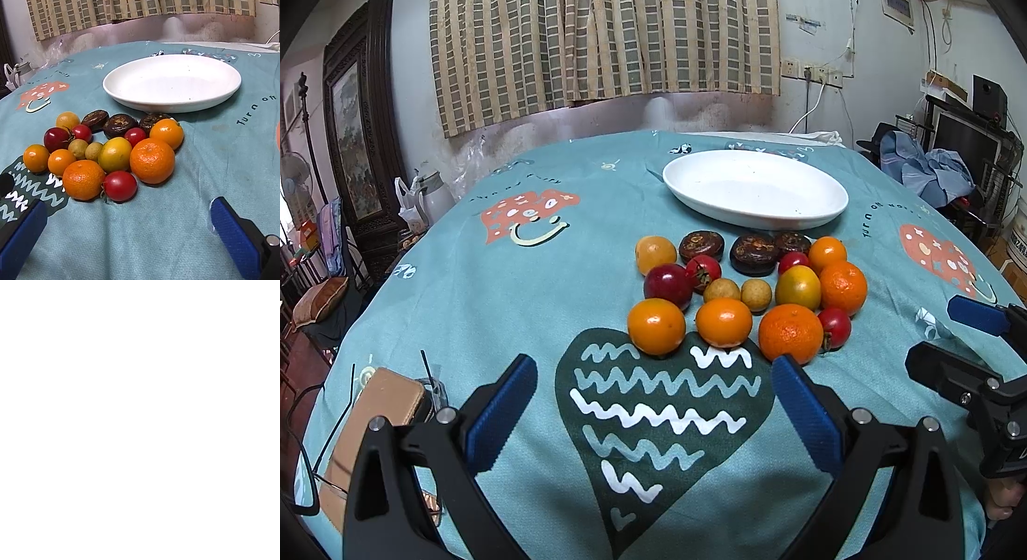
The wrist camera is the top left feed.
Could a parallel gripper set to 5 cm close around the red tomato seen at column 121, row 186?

Yes

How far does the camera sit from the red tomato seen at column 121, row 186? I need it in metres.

Around 0.180 m

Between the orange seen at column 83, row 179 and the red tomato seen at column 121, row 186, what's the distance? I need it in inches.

Around 1.4 in

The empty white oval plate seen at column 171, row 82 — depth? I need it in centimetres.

Around 37.6 cm

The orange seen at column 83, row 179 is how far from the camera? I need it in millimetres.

Around 182 mm

